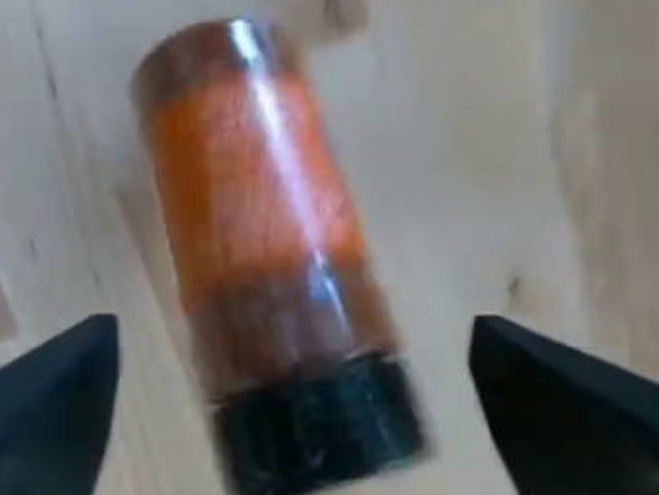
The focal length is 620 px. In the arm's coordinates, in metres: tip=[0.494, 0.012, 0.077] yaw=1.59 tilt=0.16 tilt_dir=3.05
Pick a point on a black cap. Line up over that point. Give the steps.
Black cap: at (336, 449)
Going straight down, the gripper lands at: (268, 236)
Error right in the image ≈ 0.008 m
Error up in the image ≈ -0.021 m
Image right, in the arm's axes = (cos(yaw), sin(yaw)) = (cos(1.59), sin(1.59)) = (-0.019, 1.000)
Image up, in the arm's axes = (-sin(yaw), cos(yaw)) = (-1.000, -0.019)
Move = error right · image right + error up · image up = 0.008 · (-0.019, 1.000) + (-0.021) · (-1.000, -0.019) = (0.021, 0.008) m
Target = tip + move = (0.494, 0.012) + (0.021, 0.008) = (0.515, 0.020) m
Distance to move = √(0.021² + 0.008²) = 0.022 m
Lined up before moving (within 0.02 m)? 0.022 ≥ 0.02, so no
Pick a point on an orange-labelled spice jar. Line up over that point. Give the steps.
Orange-labelled spice jar: at (216, 112)
Going straight down, the gripper lands at: (268, 236)
Error right in the image ≈ -0.015 m
Error up in the image ≈ 0.038 m
Image right, in the arm's axes = (cos(yaw), sin(yaw)) = (cos(1.59), sin(1.59)) = (-0.019, 1.000)
Image up, in the arm's axes = (-sin(yaw), cos(yaw)) = (-1.000, -0.019)
Move = error right · image right + error up · image up = -0.015 · (-0.019, 1.000) + 0.038 · (-1.000, -0.019) = (-0.038, -0.016) m
Target = tip + move = (0.494, 0.012) + (-0.038, -0.016) = (0.456, -0.004) m
Distance to move = √((-0.038)² + (-0.016)²) = 0.041 m
Lined up before moving (within 0.02 m)? 0.041 ≥ 0.02, so no
